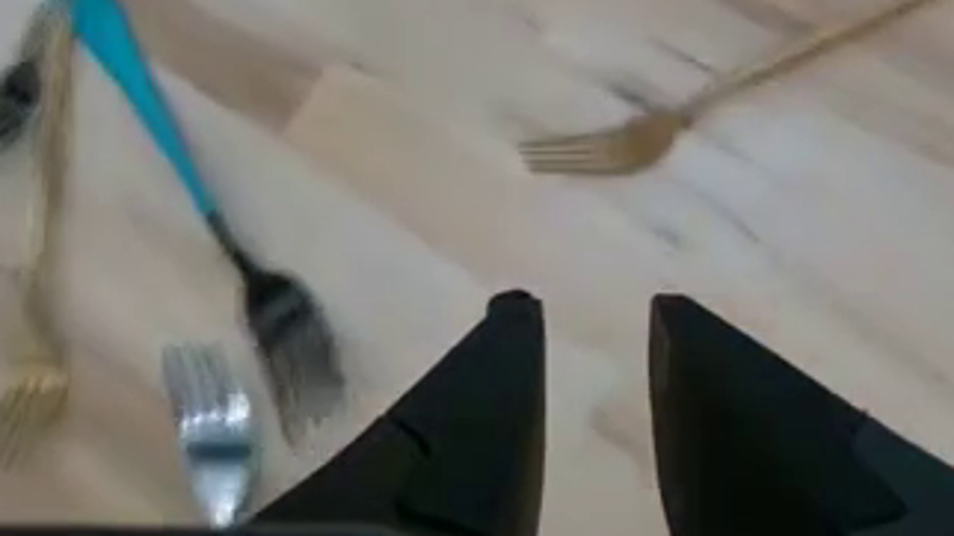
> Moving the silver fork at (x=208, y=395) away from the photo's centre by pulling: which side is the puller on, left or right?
left
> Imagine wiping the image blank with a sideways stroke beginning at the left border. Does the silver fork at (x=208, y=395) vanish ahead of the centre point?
yes
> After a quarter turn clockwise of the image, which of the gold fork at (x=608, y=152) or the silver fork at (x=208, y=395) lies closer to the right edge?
the gold fork
